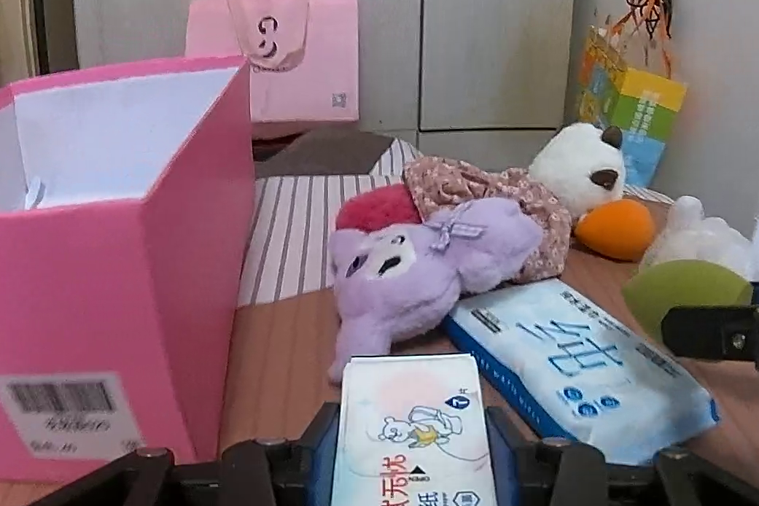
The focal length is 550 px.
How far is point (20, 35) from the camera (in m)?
0.879
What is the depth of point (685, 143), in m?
0.771
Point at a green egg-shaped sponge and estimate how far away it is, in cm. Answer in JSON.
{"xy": [687, 283], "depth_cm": 19.9}
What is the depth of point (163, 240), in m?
0.141
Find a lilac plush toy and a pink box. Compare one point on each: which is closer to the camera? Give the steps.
Lilac plush toy: at (400, 279), depth: about 24.0 cm
Pink box: at (31, 270), depth: about 12.0 cm
Compare the depths: 12.0 < 24.0
Closer: pink box
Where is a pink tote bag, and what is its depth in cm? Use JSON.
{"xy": [299, 39], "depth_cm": 87.7}
